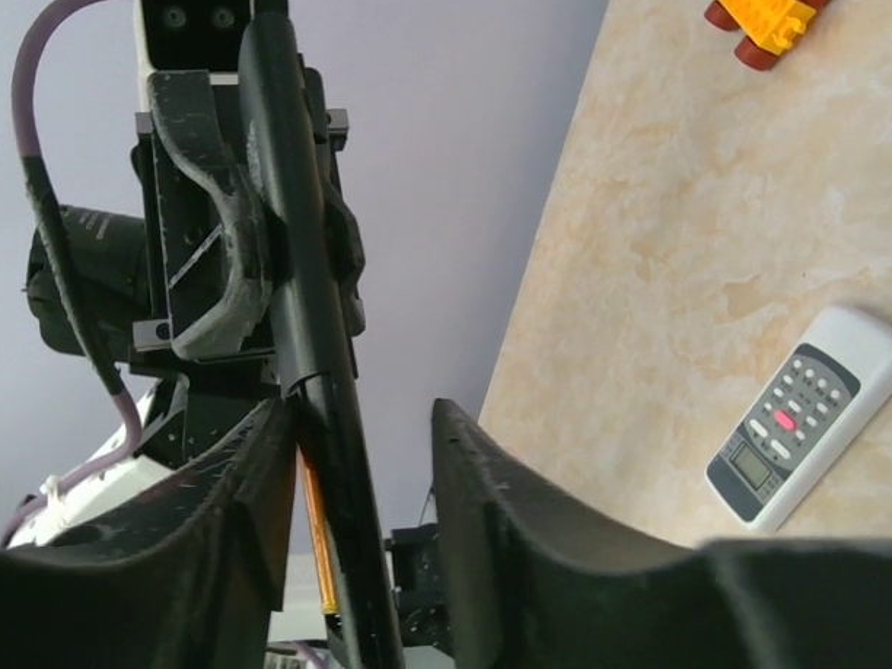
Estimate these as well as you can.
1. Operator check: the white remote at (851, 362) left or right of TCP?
Right
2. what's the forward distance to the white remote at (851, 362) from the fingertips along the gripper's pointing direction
11.2 cm
